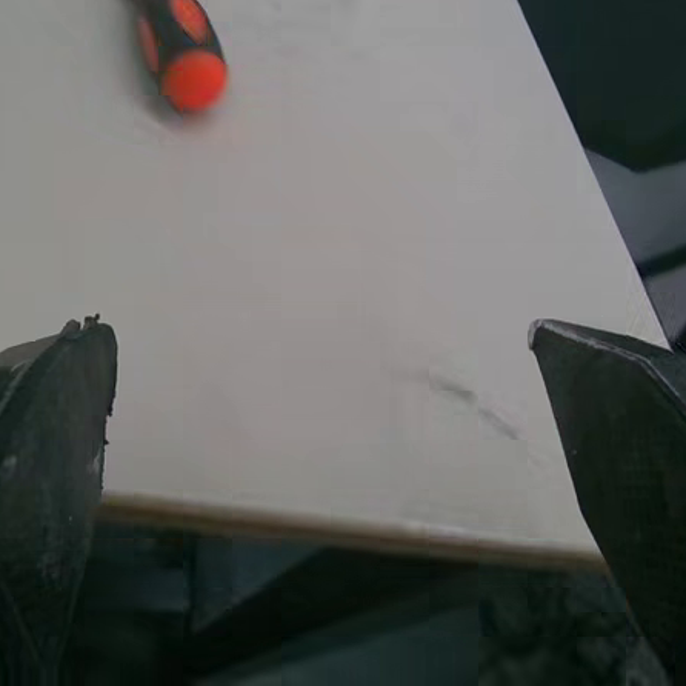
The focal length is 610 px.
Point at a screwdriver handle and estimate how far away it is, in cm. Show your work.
Position in the image: (171, 28)
Edges: (139, 40), (204, 13)
Size in pixels = sqrt((204 - 139)^2 + (40 - 13)^2) = 70 px
Physical size: about 2.7 cm
Depth = focal length * physical size / size in pixels = 610 * 2.7 / 70 = 23.5 cm
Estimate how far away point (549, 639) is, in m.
0.853
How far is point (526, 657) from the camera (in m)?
0.836
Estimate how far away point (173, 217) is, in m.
0.196
